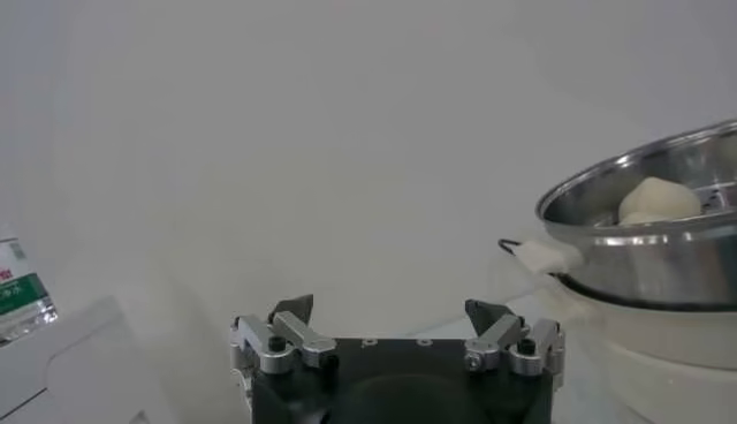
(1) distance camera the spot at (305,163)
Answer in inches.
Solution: 27.0 inches.
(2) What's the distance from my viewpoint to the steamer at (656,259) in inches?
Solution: 11.2 inches.
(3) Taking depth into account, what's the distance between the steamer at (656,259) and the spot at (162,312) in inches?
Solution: 31.0 inches.
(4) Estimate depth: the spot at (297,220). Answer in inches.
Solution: 27.6 inches.
